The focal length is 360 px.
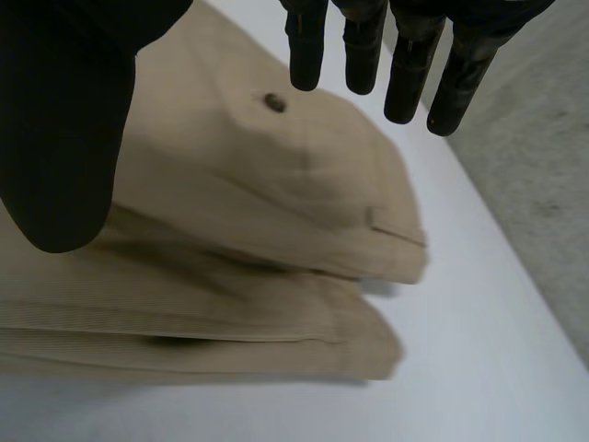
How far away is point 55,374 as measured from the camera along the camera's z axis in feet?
0.403

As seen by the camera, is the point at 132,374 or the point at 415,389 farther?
the point at 415,389

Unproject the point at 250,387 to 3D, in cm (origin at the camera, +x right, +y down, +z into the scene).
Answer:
(-1.8, 7.7, 16.3)

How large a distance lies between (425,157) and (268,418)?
0.447 meters

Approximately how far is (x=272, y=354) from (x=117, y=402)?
73 mm

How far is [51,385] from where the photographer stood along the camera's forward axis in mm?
121

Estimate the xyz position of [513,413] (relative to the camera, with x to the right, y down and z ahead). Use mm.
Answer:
(192, 170, 311)

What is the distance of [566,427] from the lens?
1.225 ft

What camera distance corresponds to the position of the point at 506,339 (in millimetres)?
383

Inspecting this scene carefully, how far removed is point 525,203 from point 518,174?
4.7 centimetres

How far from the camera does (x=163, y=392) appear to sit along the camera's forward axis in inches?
5.53

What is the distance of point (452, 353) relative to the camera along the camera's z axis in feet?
0.971

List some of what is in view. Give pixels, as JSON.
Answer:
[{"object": "shorts", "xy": [230, 230]}, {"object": "button", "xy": [273, 102]}]

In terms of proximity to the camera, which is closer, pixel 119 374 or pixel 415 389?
pixel 119 374

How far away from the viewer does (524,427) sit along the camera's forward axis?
1.026 ft

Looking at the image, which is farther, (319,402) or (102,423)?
(319,402)

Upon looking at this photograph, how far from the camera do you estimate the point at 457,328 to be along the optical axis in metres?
0.326

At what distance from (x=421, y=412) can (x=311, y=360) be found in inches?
3.87
